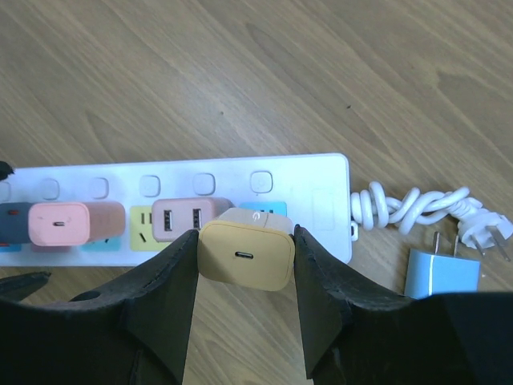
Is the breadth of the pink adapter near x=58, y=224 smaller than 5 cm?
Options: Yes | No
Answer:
Yes
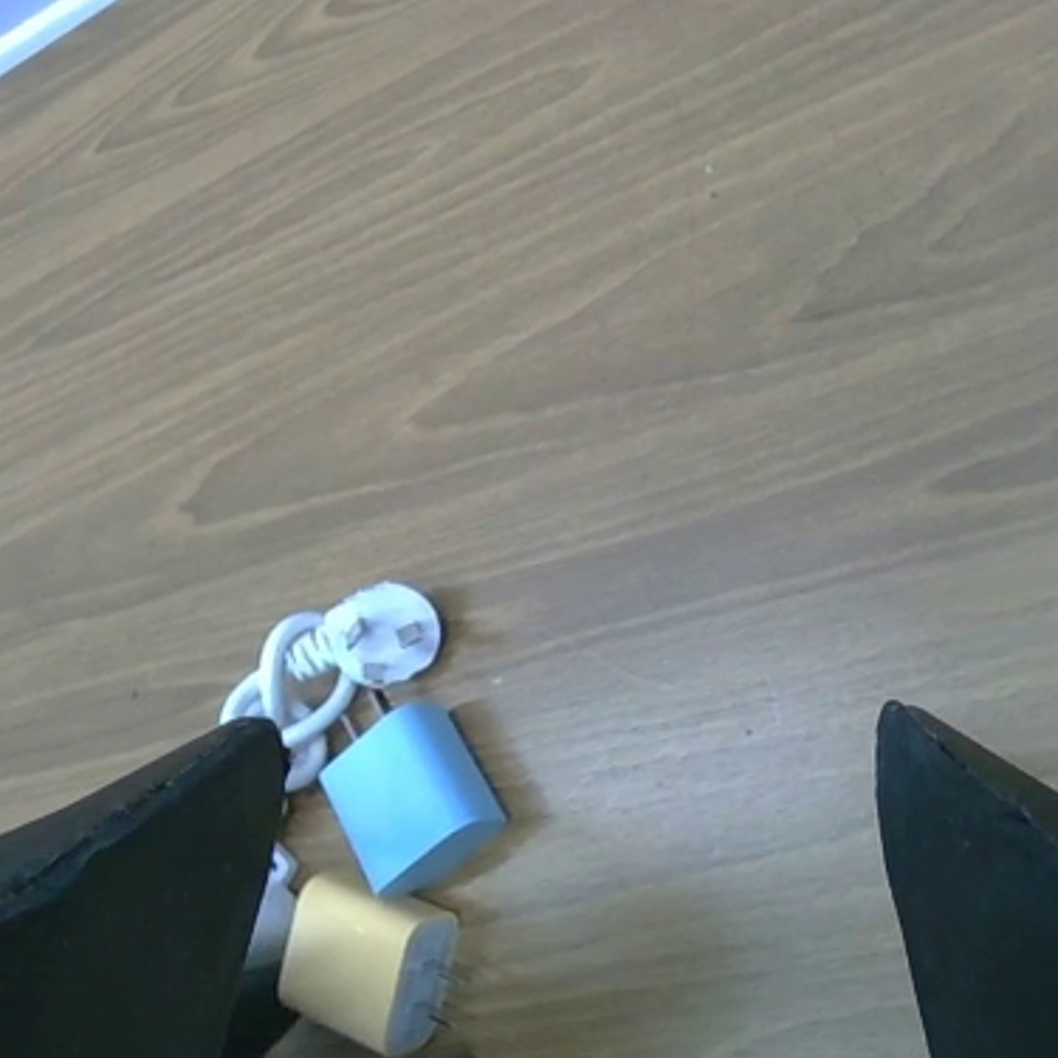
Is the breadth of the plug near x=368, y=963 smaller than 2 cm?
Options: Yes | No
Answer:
No
